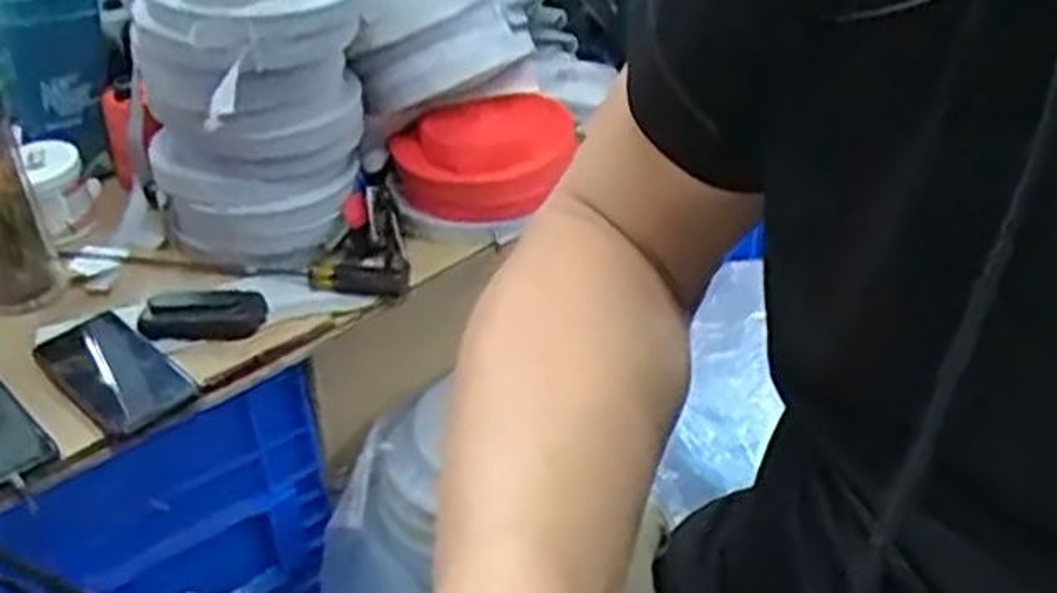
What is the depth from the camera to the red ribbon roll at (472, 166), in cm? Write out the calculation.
Edges: (395, 175), (578, 141)
Real span across the line of sight ≈ 20.0 cm
Span in pixels = √((578 − 395)² + (175 − 141)²) = 186 px
Focal length ≈ 1010 px
Distance from the camera = focal length × real span / span in pixels = 1010 × 20.0 / 186 = 108.6 cm
